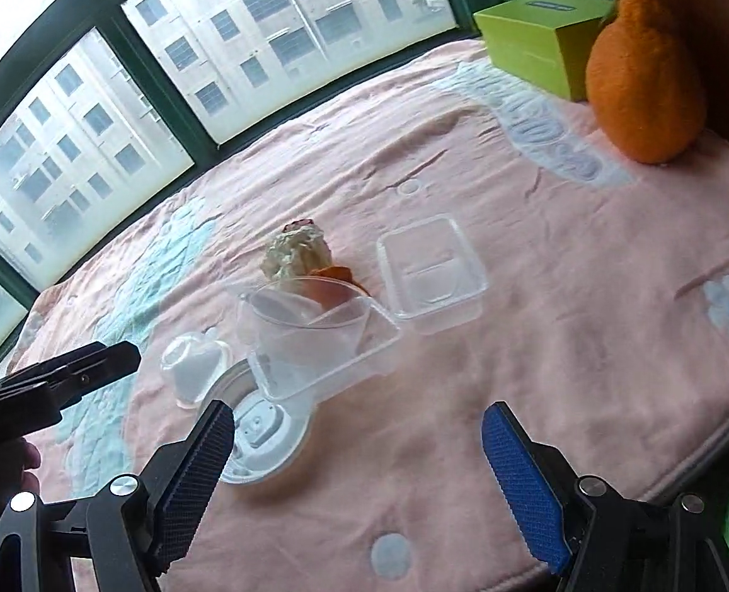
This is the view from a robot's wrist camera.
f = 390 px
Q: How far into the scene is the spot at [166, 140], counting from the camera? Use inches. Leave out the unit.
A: 25.7
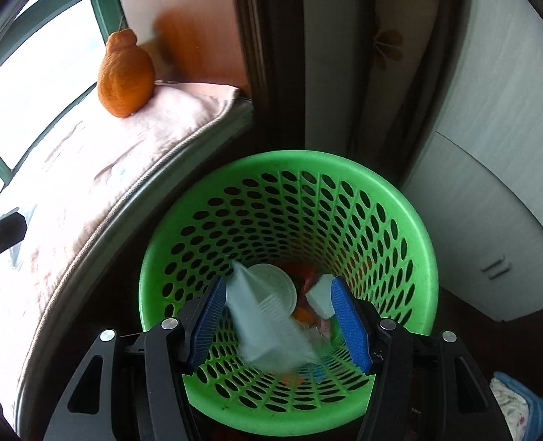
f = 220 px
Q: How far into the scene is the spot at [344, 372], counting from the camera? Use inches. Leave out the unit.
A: 7.3
